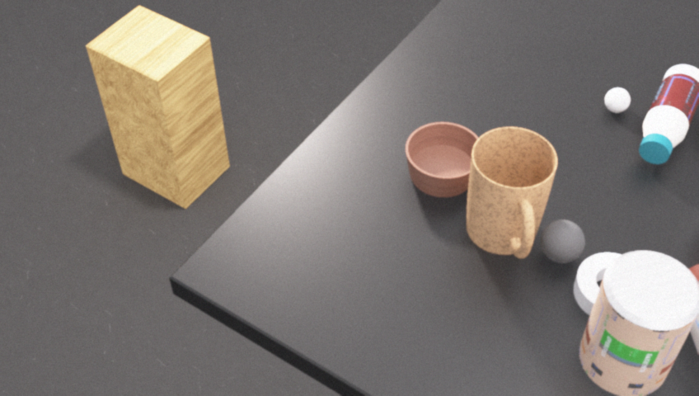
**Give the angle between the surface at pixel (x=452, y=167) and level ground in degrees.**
0

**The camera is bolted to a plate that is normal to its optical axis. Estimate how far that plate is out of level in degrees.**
41

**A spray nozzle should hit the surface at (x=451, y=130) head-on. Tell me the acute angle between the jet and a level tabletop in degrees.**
8

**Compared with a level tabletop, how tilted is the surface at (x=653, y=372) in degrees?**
90

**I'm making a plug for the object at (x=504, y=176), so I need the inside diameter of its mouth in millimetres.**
72

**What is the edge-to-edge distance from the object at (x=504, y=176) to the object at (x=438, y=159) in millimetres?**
14

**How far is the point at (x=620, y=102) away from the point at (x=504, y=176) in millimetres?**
180

